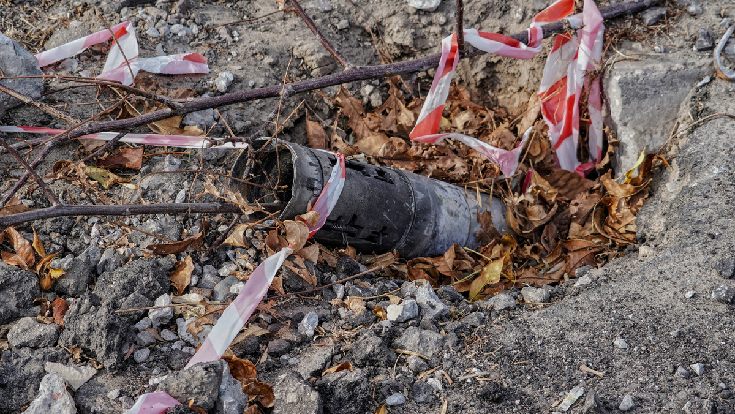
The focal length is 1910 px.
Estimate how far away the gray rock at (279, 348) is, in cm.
286.2
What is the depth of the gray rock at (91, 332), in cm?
282.8
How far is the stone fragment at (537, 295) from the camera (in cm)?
298.1
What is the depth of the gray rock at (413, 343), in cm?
286.8
